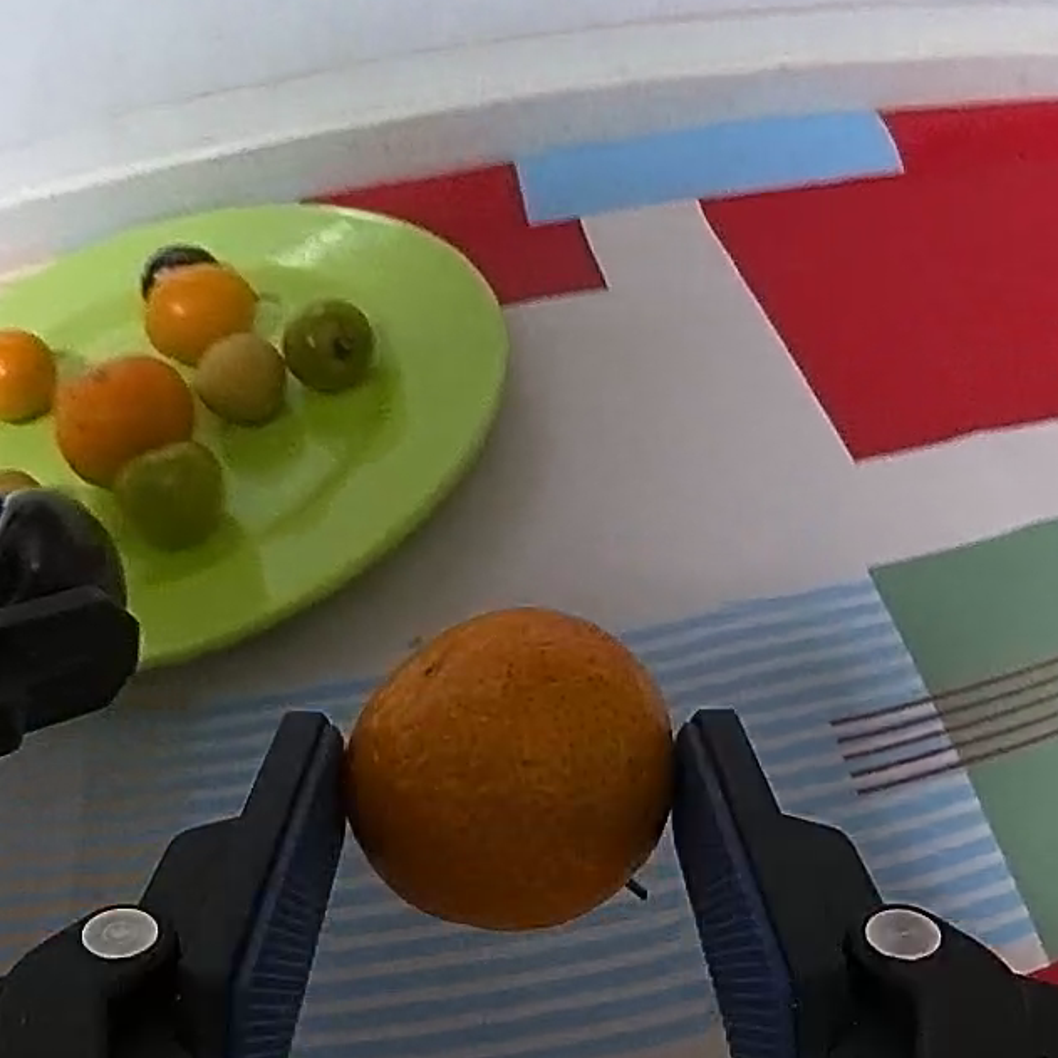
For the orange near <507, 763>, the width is 3.9 cm.
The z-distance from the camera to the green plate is 27.8 cm.
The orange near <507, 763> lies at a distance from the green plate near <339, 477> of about 18.0 cm.
